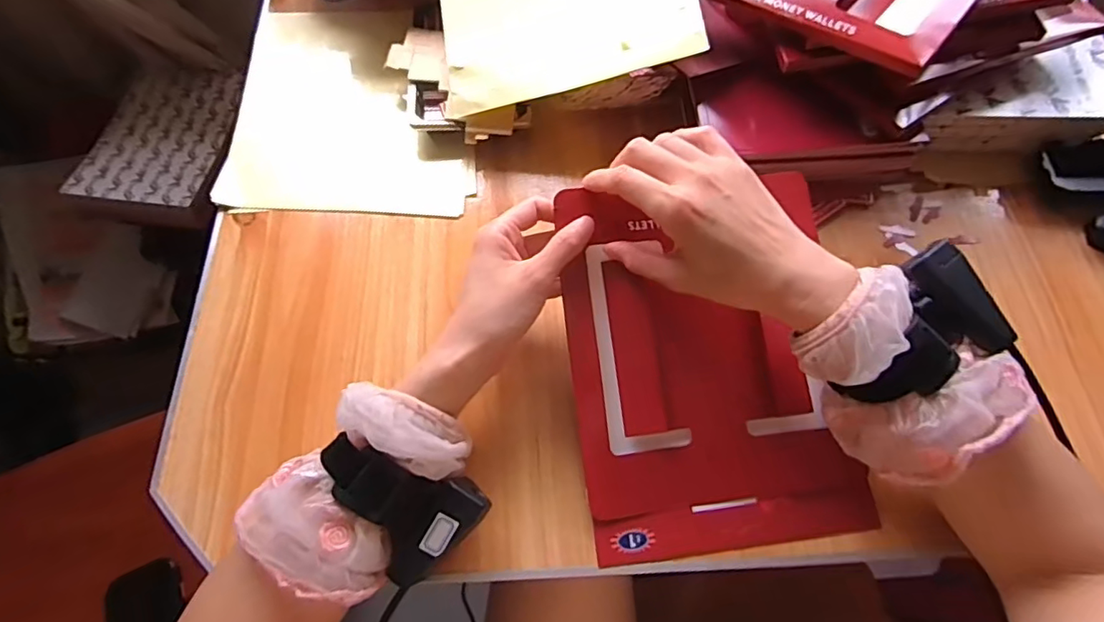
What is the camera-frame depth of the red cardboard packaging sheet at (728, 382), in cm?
39.1
